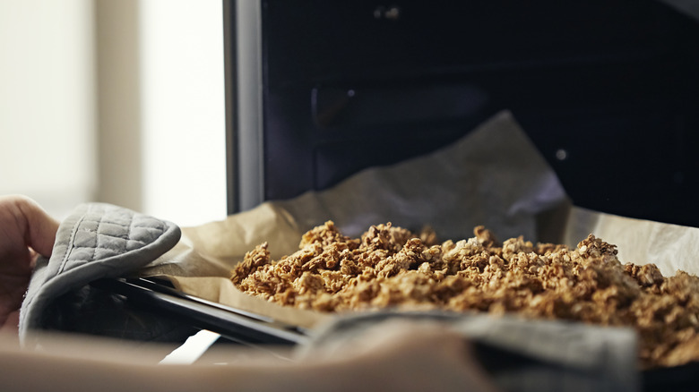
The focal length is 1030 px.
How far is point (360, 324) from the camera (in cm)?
67.5
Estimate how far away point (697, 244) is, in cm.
104.2
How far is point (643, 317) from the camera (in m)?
0.758
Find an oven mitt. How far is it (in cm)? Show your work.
Position in the image: (90, 262)
Edge pixels: (28, 345), (150, 217)
Size in pixels = √((150 - 28)² + (345 - 217)²) = 177 px
Physical size ≈ 16.0 cm
Depth = focal length · physical size / size in pixels = 1030 · 16.0 / 177 = 93.1 cm
